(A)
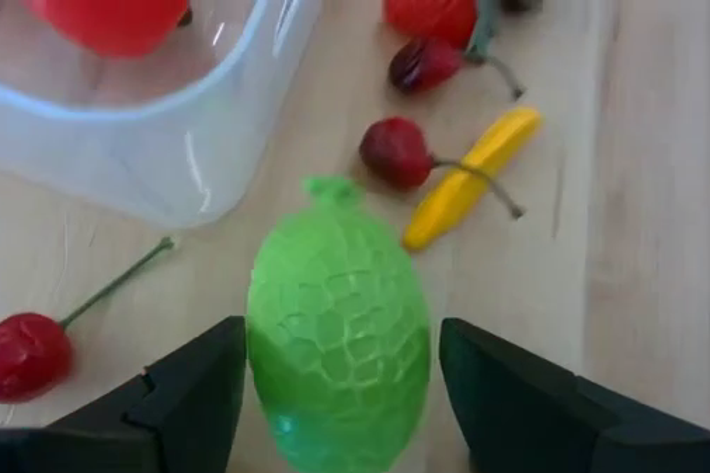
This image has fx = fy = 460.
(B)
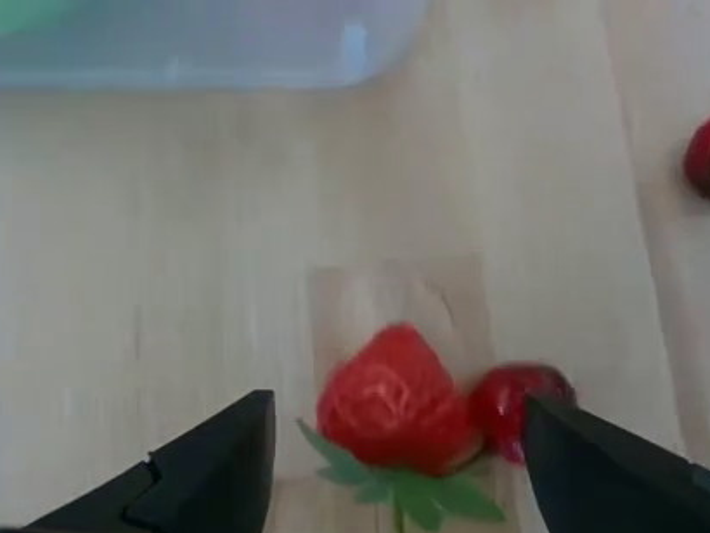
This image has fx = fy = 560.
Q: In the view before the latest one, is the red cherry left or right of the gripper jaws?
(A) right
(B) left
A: B
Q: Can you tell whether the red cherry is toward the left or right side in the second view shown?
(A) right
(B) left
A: A
